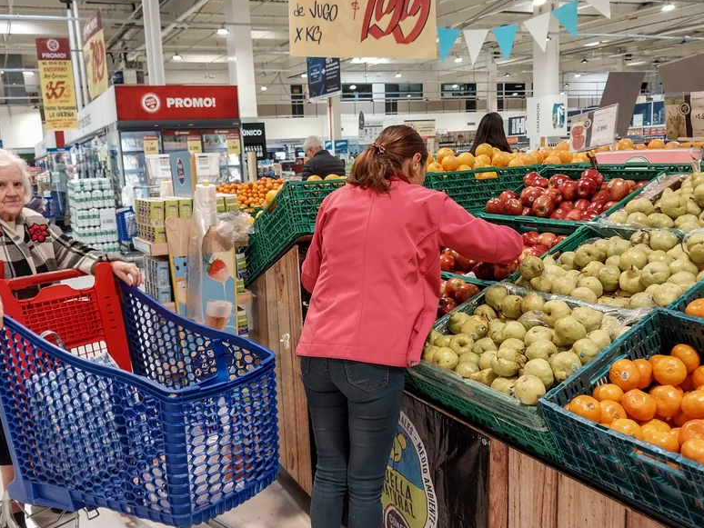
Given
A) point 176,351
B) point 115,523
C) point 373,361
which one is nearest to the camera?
point 373,361

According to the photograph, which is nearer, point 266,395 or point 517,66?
point 266,395

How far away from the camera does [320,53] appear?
12.2ft

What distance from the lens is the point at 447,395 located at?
209 cm

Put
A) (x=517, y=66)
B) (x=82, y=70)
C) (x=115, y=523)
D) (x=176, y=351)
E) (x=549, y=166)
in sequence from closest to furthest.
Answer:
(x=176, y=351) → (x=115, y=523) → (x=549, y=166) → (x=82, y=70) → (x=517, y=66)

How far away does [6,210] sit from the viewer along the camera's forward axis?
2.60 meters

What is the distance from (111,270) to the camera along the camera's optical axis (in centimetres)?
246

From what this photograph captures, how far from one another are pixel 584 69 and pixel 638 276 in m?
31.7

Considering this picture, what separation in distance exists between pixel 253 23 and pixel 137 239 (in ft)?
54.2

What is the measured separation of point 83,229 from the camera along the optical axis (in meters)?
11.4

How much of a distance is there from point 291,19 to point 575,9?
4.69 metres

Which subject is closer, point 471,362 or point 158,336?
point 471,362

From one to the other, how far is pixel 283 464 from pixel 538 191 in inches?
74.4

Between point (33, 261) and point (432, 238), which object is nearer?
point (432, 238)

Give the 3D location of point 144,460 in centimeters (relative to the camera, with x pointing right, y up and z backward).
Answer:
(-61, -58, -190)

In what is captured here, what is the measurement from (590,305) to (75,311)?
1822 mm

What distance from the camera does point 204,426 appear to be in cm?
191

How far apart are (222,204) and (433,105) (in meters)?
28.6

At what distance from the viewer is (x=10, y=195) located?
259cm

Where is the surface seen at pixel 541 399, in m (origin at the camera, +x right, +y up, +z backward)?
(0.47, -0.33, -1.64)

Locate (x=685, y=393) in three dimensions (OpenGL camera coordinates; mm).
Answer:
(868, -341, -1753)

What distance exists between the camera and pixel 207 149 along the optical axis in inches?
439

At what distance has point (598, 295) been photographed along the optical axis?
2.25 m
